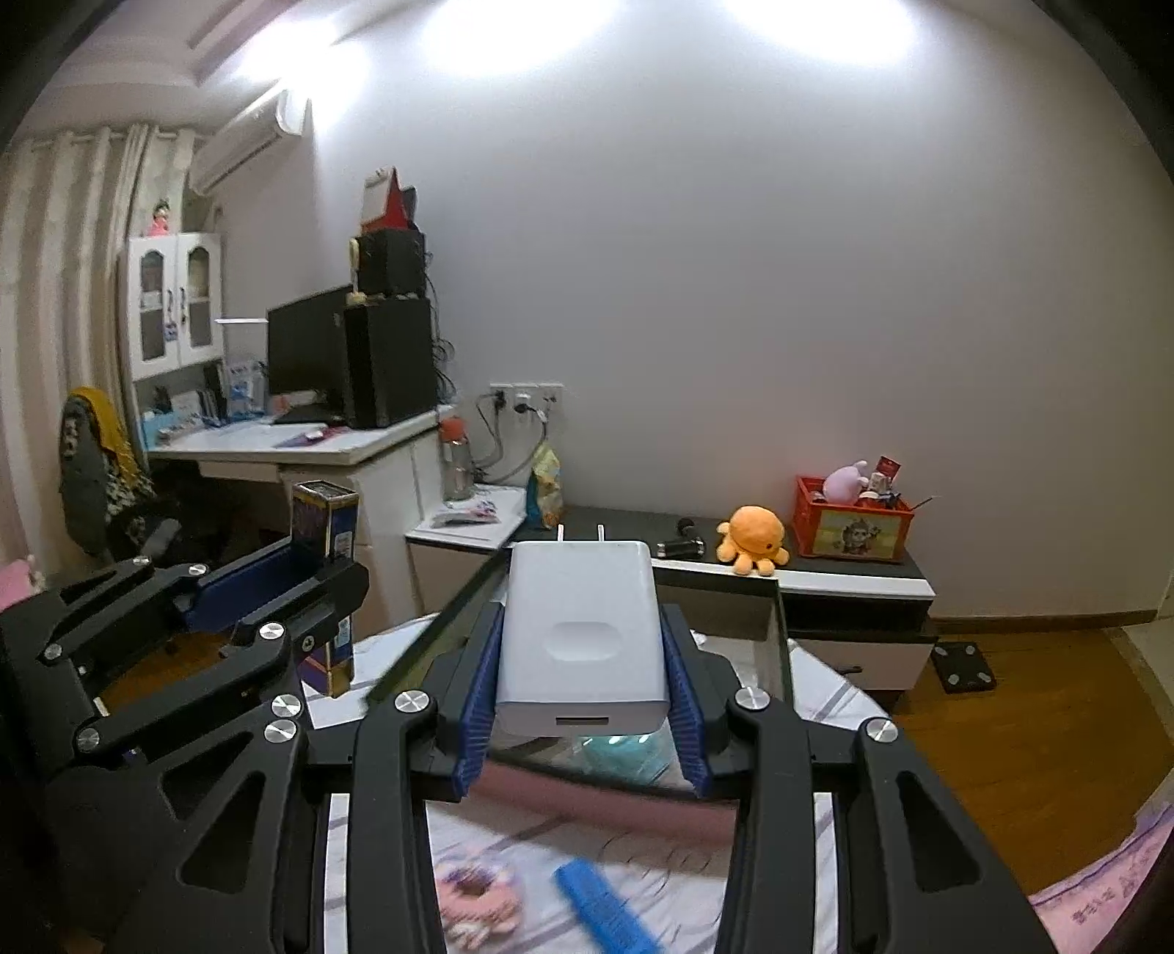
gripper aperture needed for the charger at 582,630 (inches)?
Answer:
1.5
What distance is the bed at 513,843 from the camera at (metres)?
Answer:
0.213
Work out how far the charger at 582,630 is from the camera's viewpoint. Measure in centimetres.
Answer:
10.5
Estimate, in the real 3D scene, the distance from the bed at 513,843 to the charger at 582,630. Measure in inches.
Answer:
8.2
